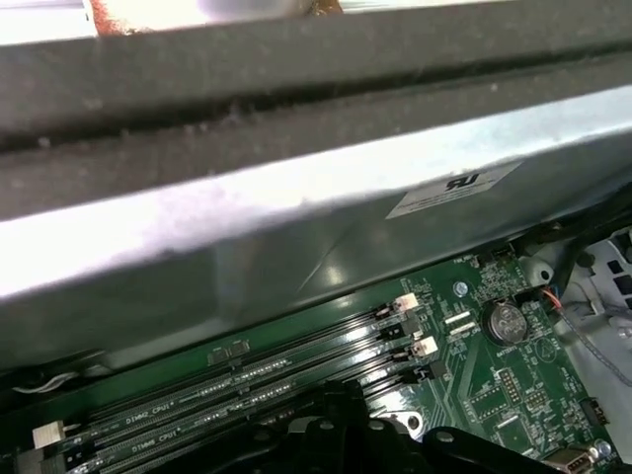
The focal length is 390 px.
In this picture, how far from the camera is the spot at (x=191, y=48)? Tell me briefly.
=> It's 3.1 cm away.
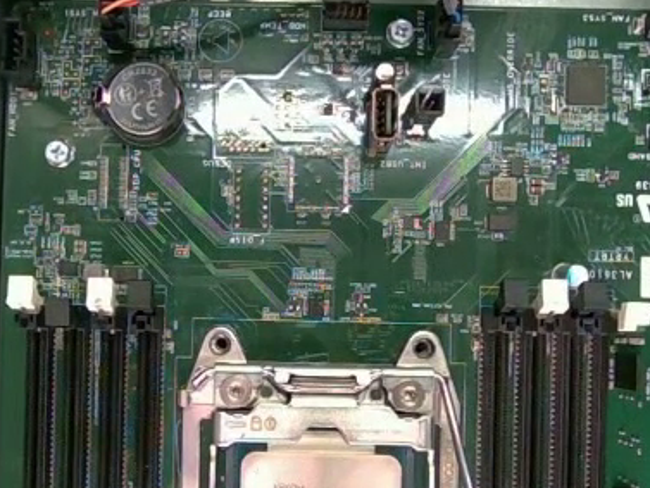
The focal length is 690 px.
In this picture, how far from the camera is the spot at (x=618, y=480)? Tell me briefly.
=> It's 17.5 cm away.
